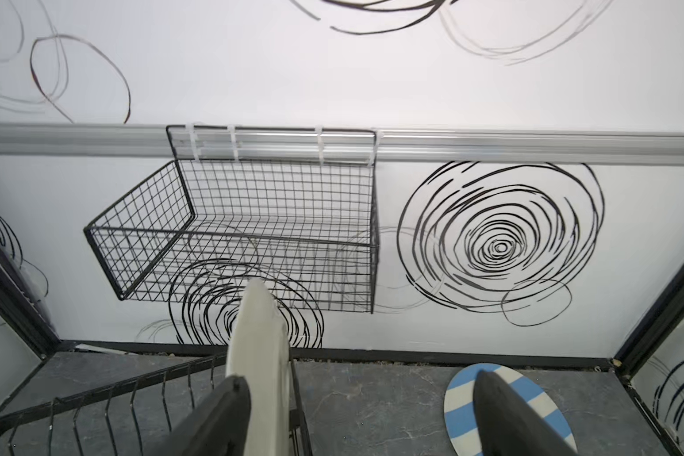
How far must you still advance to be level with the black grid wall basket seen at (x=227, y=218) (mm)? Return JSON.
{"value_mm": 342}

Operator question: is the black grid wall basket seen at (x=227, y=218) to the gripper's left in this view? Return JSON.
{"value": true}

